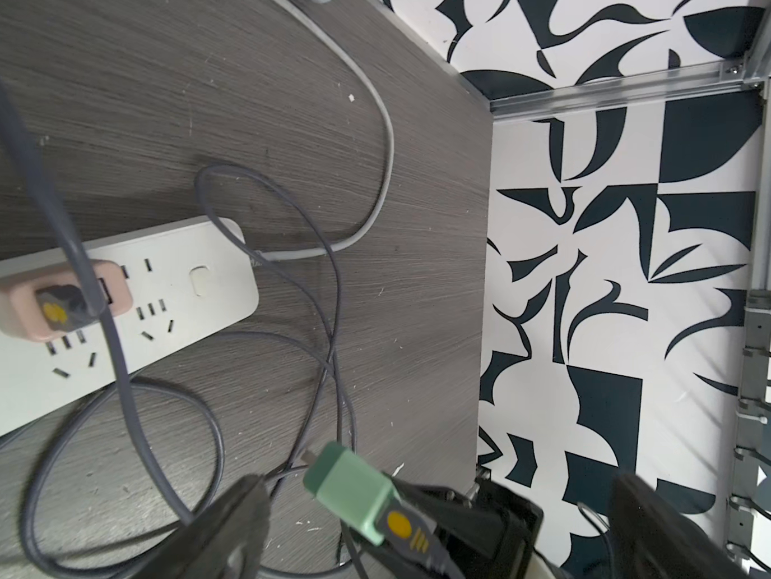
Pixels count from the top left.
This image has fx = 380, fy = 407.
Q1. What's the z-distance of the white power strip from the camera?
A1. 18.5cm

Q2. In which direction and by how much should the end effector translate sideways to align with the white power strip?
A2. left by 20.6cm

